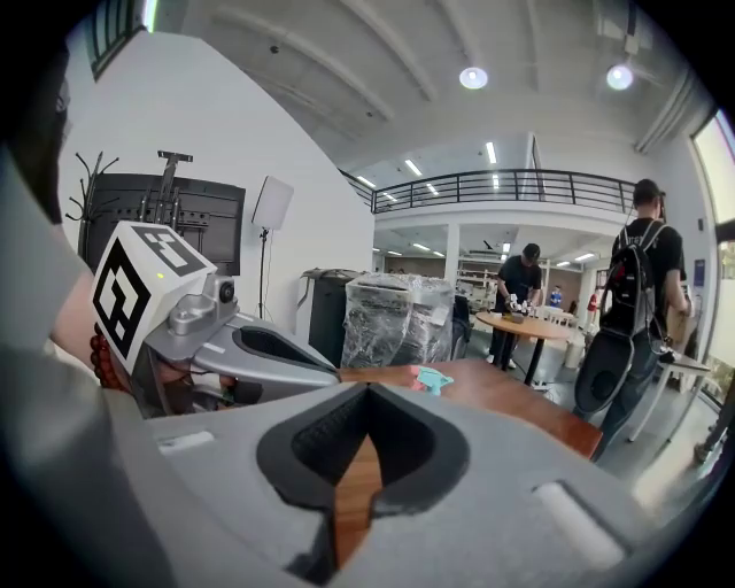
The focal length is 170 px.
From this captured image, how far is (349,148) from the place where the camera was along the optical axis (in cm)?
377.9

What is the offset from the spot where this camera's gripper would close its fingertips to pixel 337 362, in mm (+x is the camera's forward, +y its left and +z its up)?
(1218, 246, -488)

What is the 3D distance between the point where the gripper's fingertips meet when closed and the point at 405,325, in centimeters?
60.0

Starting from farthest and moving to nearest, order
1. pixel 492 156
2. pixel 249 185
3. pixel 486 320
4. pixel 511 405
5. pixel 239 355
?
pixel 492 156
pixel 486 320
pixel 249 185
pixel 511 405
pixel 239 355

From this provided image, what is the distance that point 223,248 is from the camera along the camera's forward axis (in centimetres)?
97.6

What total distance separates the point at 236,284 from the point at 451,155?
5.317 m

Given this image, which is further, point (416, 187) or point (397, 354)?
point (416, 187)

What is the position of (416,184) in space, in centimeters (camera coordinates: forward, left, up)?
(387.1, -119.3, 277.4)

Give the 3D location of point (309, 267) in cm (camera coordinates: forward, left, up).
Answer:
(175.8, 62.1, 28.9)

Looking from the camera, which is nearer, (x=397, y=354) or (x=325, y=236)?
(x=397, y=354)

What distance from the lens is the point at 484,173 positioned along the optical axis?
290.9 cm

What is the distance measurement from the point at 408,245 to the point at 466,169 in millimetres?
2667

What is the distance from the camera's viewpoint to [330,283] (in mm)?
1322

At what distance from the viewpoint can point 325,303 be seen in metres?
1.357

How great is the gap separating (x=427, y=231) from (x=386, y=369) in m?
4.235

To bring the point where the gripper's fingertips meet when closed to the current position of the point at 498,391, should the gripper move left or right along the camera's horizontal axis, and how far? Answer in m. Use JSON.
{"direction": "right", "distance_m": 0.438}

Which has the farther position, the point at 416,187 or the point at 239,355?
the point at 416,187

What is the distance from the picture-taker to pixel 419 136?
3163 millimetres

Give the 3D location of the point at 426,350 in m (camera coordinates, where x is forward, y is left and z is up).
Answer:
(0.788, -0.276, -0.269)

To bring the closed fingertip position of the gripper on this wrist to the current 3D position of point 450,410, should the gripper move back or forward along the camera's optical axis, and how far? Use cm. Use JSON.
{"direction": "back", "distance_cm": 4.0}

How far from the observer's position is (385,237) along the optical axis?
189.24 inches

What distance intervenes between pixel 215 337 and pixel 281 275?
1.577 meters

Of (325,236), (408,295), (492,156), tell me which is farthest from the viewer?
(492,156)

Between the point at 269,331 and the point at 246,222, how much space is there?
1.451 m

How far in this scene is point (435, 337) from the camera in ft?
2.664

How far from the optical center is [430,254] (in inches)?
203.44

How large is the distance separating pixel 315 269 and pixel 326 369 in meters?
1.708
